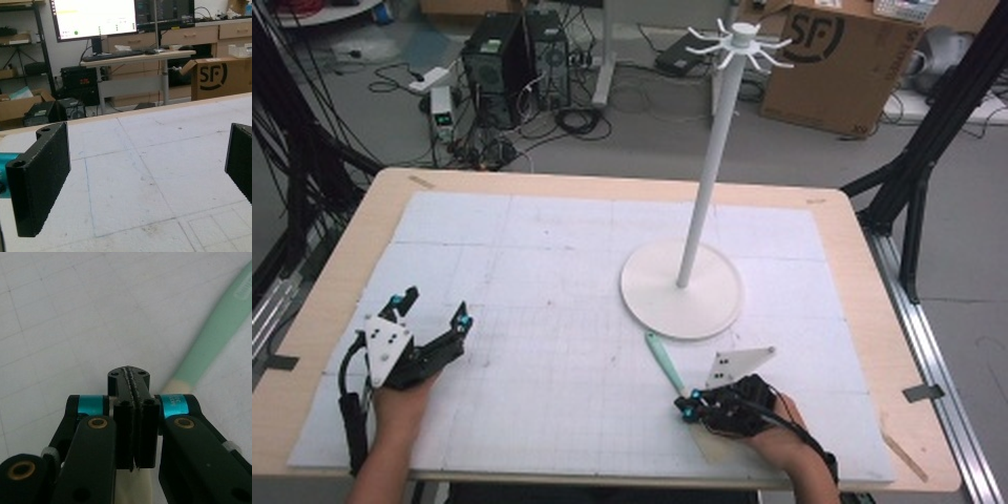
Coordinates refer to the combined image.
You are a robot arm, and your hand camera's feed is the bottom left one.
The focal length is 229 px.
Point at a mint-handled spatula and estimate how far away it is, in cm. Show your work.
Position in the image: (225, 319)
Opposite edges: (208, 317), (232, 334)
Span in pixels = sqrt((232 - 208)**2 + (334 - 317)**2) = 29 px
Actual span ~ 1.6 cm
Depth = focal length * actual span / span in pixels = 229 * 1.6 / 29 = 12.6 cm
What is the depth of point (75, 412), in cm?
8.2
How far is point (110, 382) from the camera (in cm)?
9.5
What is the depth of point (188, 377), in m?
0.11
